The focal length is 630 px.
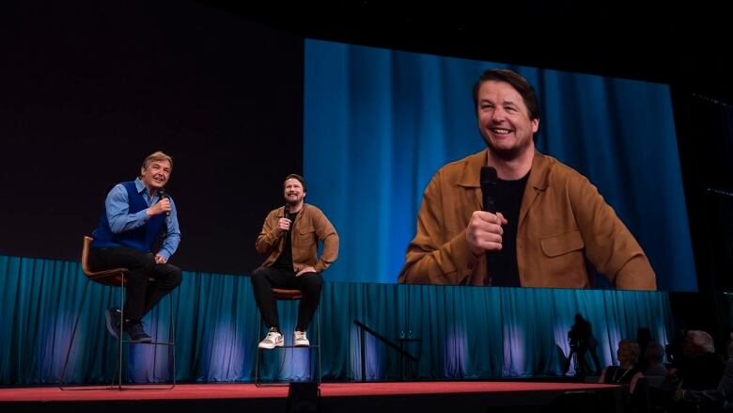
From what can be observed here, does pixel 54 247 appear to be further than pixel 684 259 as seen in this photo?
No

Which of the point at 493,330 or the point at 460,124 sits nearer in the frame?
the point at 460,124

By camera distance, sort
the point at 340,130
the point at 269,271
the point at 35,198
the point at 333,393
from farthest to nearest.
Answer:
the point at 340,130 → the point at 35,198 → the point at 269,271 → the point at 333,393

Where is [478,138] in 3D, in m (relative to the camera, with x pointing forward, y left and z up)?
(6.66, -1.20, 0.72)

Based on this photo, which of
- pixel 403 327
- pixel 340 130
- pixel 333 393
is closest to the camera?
pixel 333 393

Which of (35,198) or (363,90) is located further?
(363,90)

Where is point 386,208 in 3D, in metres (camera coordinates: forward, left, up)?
(6.38, -0.21, -0.02)

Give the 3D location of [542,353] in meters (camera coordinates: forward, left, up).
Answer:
(8.15, -2.30, -1.91)

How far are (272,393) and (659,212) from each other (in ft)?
18.6

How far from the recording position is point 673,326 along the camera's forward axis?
8562mm

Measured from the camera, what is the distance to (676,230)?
22.7 ft

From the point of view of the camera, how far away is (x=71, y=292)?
560 centimetres

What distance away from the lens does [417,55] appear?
6.84 metres

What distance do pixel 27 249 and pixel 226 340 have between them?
2.36m

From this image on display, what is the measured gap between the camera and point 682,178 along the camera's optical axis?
7.89 metres

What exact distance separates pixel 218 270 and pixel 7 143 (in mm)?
2026

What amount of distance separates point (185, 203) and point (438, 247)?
2.50 metres

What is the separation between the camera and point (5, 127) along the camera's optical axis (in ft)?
15.8

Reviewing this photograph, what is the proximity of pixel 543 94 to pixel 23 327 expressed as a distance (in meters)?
5.63

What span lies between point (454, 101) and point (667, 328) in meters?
4.58

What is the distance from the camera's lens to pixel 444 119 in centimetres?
673

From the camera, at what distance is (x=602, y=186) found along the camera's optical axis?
6.79 metres

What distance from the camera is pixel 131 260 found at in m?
3.35
